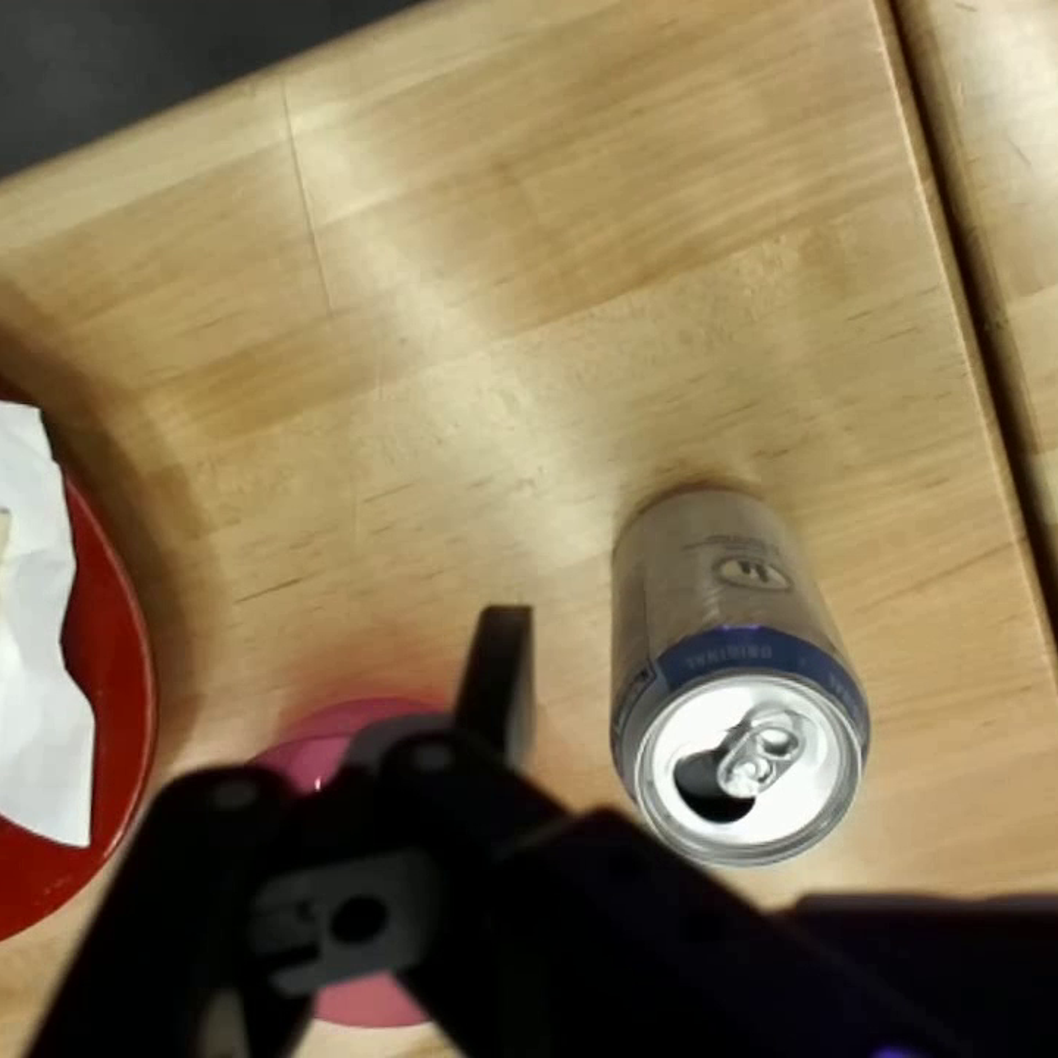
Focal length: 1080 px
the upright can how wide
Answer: 6.2 centimeters
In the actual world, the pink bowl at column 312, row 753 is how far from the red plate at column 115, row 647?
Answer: 7.5 centimeters
